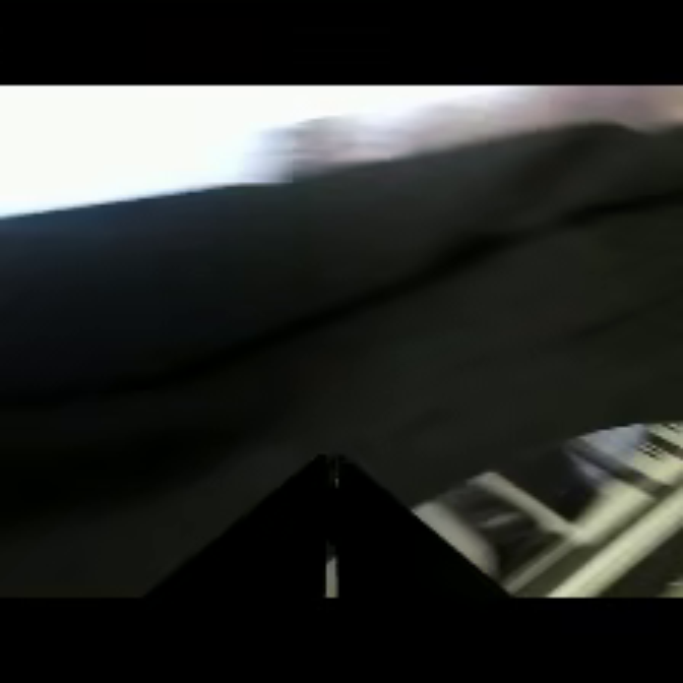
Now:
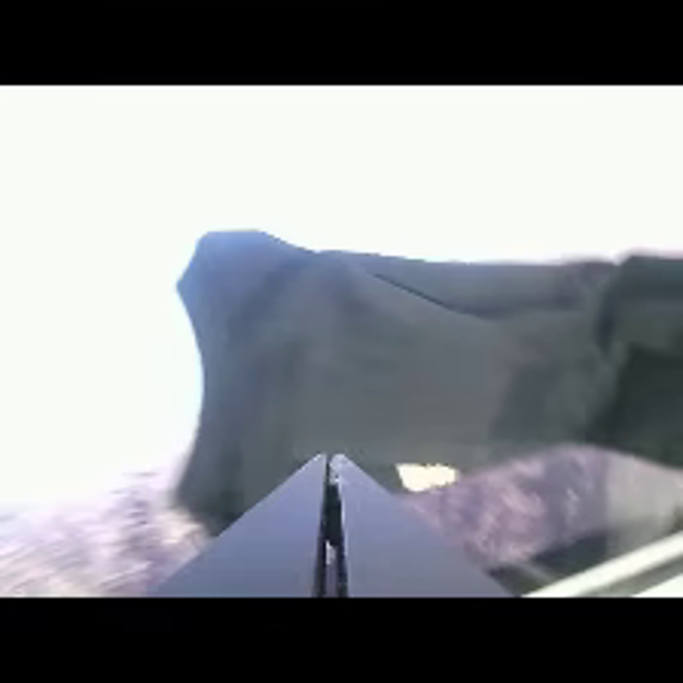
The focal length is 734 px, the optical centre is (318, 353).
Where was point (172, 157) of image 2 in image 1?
out of view
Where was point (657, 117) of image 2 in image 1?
out of view
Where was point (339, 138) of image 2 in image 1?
out of view
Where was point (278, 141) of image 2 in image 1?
out of view
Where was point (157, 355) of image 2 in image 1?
out of view
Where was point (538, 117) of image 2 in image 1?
out of view
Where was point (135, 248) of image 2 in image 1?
out of view
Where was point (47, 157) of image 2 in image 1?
out of view
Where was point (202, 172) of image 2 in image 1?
out of view
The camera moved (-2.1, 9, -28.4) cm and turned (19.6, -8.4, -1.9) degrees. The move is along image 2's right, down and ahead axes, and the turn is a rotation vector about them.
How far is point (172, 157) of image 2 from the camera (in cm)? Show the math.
Same point in image 1: out of view, so can't triangulate
Estimated depth ≈ 41.7 cm
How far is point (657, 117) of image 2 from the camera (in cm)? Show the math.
Same point in image 1: out of view, so can't triangulate
Estimated depth ≈ 61.2 cm
